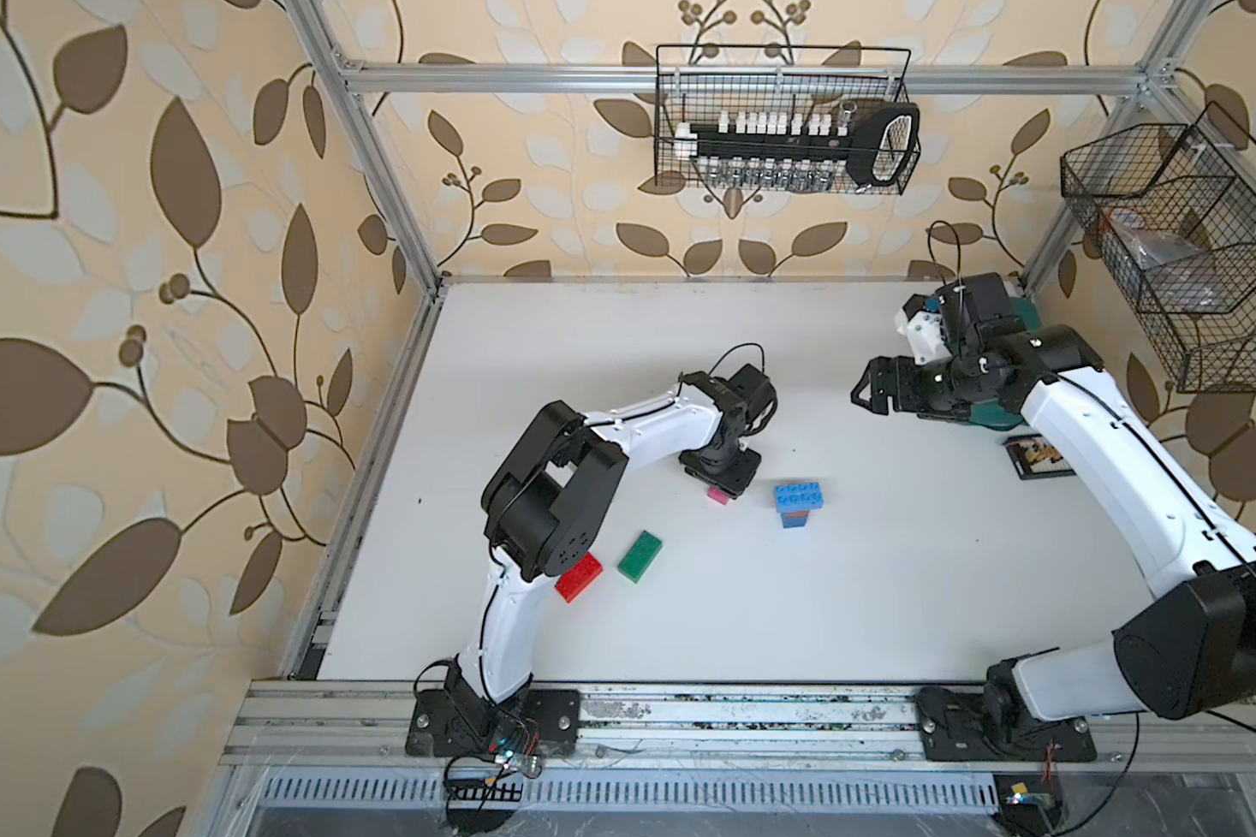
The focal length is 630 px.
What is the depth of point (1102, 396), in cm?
51.8
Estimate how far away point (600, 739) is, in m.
0.752
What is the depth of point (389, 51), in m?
0.923
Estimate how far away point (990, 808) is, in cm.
70.7
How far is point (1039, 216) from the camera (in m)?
1.147
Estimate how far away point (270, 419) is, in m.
0.803
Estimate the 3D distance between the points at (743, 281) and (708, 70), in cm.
44.3
